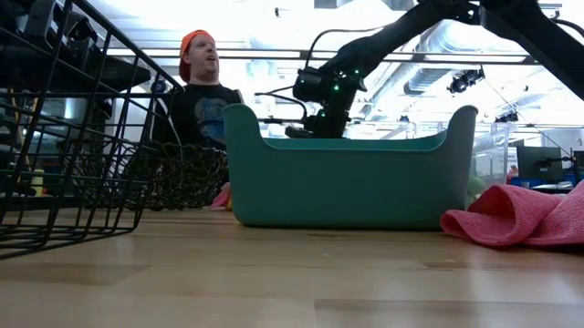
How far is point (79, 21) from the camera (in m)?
0.40
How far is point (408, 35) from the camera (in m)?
0.55
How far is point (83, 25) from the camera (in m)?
0.41
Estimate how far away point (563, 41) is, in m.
0.42
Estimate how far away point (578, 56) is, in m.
0.41
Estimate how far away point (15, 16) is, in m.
0.38
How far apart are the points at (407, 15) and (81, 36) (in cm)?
52.2
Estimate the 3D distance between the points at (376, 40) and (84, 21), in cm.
47.1
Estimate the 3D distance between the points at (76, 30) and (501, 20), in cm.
61.4
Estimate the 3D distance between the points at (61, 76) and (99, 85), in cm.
4.0
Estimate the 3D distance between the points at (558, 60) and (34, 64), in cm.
68.8
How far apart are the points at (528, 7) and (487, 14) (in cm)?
5.3
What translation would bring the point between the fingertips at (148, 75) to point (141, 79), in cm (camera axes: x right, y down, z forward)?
-0.6, 0.8, -0.5
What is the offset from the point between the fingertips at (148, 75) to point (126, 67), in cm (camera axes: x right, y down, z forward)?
-2.2, -0.5, -1.4
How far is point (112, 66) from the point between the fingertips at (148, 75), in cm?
4.3
